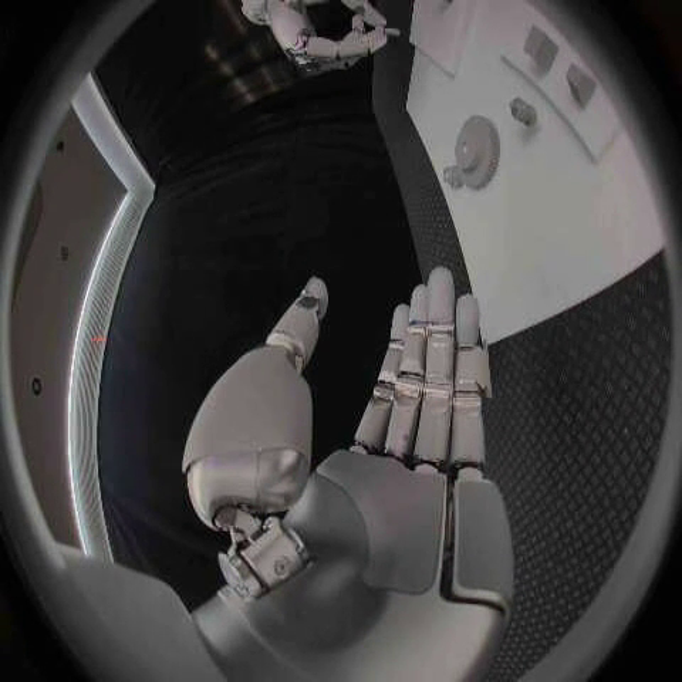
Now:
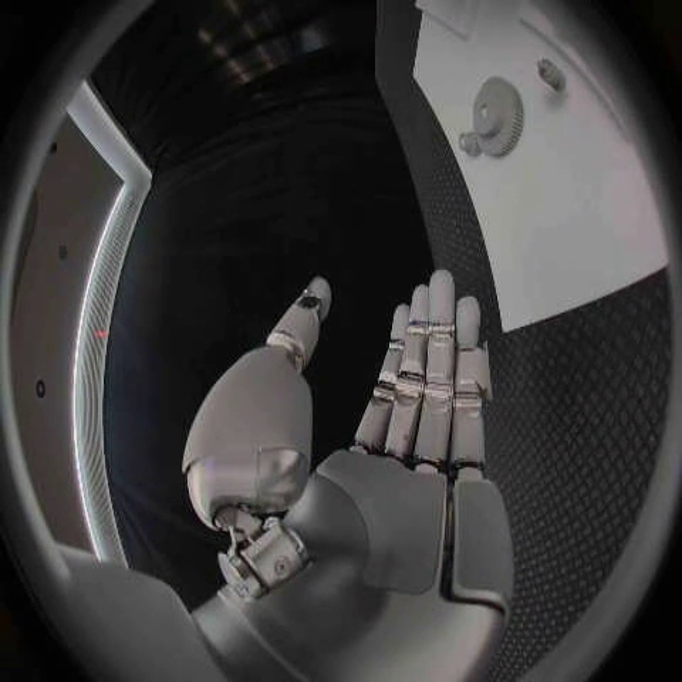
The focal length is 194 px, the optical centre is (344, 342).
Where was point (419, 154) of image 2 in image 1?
[410, 181]
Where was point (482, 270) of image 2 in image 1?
[463, 289]
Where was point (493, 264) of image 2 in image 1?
[472, 283]
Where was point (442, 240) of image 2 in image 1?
[429, 262]
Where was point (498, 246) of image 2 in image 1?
[476, 267]
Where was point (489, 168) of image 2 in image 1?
[469, 198]
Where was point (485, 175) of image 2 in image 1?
[466, 204]
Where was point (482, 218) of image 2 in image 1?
[463, 242]
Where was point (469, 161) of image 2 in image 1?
[452, 191]
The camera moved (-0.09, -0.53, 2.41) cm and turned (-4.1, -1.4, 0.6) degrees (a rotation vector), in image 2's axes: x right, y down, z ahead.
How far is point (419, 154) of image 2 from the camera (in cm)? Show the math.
In image 1: (410, 181)
Lens distortion: too large to triangulate
Depth by eye ~ 25.7 cm
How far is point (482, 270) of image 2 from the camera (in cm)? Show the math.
In image 1: (463, 289)
Lens distortion: too large to triangulate
Depth by eye ~ 17.4 cm
